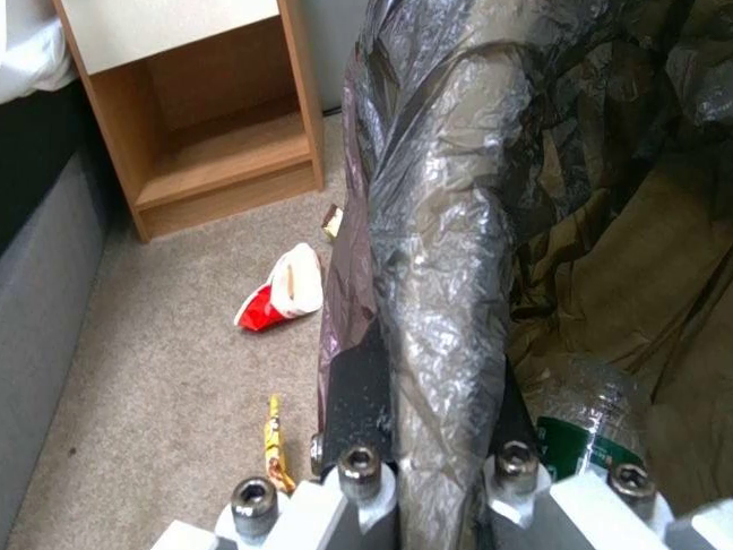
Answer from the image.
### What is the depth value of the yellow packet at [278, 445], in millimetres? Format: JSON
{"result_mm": 644}

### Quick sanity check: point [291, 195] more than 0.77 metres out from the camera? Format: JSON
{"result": true}

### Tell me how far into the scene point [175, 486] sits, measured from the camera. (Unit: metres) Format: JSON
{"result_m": 0.674}

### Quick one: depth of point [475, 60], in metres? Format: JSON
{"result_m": 0.125}

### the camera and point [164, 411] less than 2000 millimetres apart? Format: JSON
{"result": true}

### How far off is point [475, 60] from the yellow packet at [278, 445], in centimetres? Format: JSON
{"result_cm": 56.5}

